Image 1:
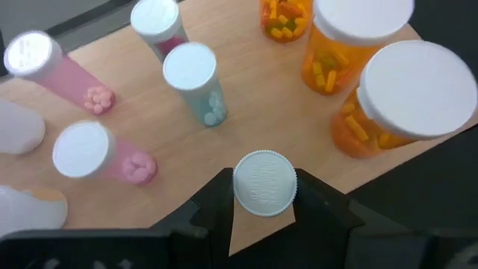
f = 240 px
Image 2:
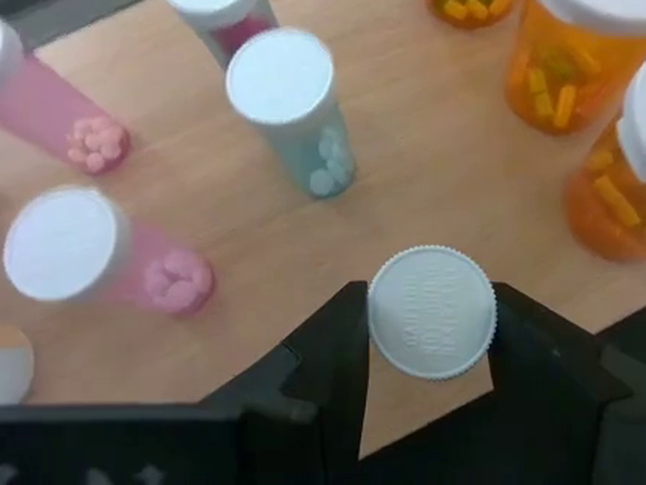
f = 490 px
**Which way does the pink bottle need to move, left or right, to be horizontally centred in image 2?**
right

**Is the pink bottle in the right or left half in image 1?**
left

